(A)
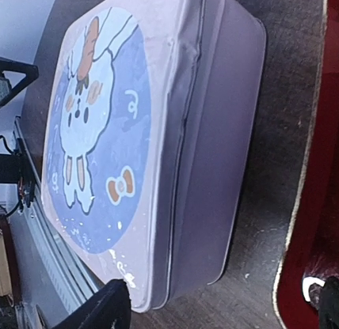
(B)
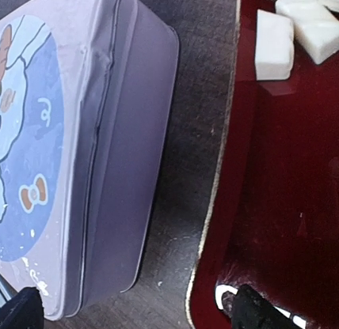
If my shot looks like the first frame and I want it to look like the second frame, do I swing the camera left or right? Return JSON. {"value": "right"}
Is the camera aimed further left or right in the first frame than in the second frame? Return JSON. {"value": "left"}
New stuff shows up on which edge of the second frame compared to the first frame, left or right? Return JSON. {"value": "right"}
